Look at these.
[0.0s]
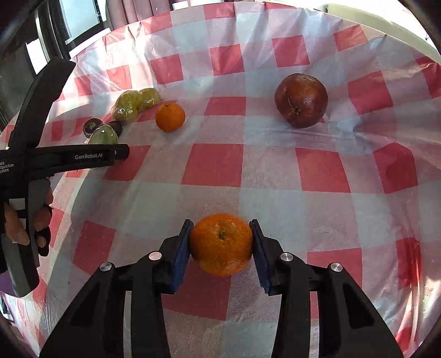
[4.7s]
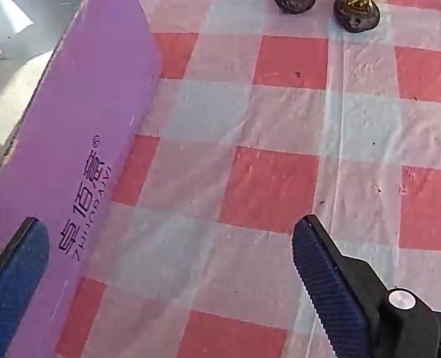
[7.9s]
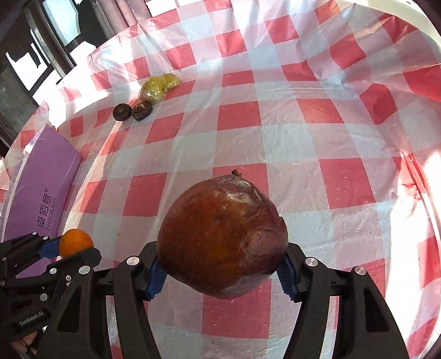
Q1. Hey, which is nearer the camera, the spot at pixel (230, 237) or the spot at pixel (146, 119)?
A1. The spot at pixel (230, 237).

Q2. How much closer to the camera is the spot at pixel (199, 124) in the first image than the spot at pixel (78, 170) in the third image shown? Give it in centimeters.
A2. 6.7 cm.

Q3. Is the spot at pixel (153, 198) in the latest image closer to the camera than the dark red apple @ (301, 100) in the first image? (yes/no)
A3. No.

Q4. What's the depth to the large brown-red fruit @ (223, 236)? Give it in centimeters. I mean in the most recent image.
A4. 6.1 cm.

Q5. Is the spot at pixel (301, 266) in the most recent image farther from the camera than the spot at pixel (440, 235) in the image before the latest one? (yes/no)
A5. No.

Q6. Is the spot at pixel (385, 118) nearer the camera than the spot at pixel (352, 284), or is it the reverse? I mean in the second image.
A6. The spot at pixel (352, 284).

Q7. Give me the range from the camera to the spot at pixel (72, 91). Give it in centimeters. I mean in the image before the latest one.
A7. 17.8 cm.

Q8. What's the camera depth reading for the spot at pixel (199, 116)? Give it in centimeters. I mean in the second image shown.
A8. 27.6 cm.

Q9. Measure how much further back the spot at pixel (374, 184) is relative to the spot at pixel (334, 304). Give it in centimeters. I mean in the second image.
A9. 13.9 cm.

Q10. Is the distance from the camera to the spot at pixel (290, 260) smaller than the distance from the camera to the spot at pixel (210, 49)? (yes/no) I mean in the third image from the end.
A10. Yes.

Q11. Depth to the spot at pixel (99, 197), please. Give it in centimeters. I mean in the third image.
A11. 21.5 cm.

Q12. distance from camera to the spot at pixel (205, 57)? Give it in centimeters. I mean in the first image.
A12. 23.4 cm.

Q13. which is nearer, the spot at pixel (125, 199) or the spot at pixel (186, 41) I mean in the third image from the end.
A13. The spot at pixel (125, 199).

